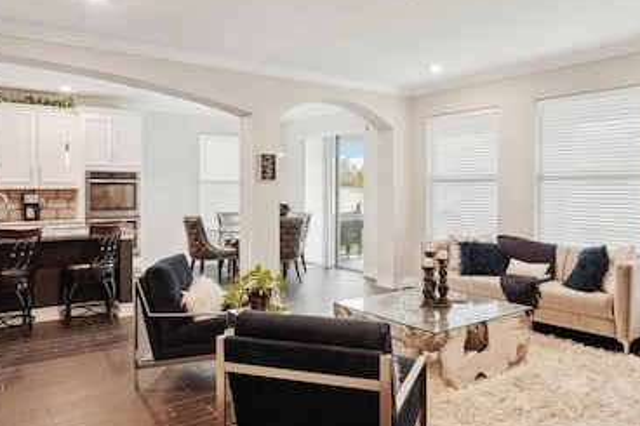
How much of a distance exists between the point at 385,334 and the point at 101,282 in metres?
4.71

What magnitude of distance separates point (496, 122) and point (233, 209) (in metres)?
5.60

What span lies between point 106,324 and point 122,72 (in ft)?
8.66

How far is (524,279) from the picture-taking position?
5.17 meters

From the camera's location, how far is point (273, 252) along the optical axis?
6096 millimetres

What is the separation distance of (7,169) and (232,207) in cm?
391

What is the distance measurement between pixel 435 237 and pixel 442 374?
12.0 feet

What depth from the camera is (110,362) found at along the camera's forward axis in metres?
4.54

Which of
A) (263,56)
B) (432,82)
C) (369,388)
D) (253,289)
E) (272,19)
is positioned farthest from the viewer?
(432,82)

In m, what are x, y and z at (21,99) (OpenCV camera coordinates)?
(-4.03, -1.55, 7.33)

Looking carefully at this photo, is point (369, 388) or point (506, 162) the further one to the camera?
point (506, 162)

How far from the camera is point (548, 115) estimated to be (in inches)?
225

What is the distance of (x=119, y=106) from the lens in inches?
326

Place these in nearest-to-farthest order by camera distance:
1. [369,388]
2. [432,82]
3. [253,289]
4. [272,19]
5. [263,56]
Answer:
[369,388] < [253,289] < [272,19] < [263,56] < [432,82]

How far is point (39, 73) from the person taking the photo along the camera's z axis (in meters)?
6.55

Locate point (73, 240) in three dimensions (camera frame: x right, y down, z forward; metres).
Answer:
(-2.70, 0.30, 5.97)

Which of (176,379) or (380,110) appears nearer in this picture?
(176,379)

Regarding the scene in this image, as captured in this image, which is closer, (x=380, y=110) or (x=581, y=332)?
(x=581, y=332)

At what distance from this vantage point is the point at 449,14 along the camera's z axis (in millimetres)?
4129

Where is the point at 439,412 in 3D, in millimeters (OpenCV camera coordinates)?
(762, 1262, 3333)

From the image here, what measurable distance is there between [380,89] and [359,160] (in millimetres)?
2606

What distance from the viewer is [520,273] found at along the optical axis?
17.5ft

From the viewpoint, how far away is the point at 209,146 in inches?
386
